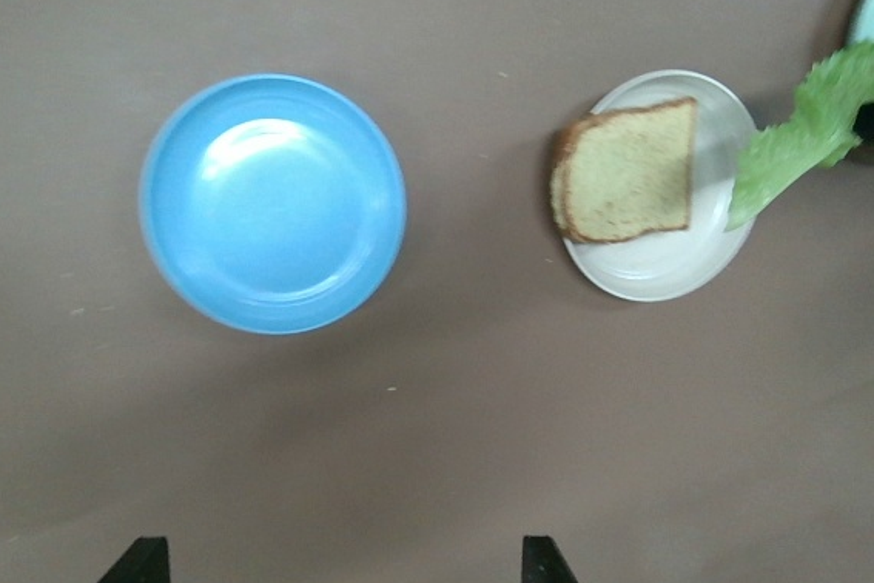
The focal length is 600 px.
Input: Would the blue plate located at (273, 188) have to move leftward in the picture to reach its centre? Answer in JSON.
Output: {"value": "no"}
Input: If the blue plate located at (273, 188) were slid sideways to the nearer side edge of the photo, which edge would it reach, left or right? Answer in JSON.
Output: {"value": "left"}
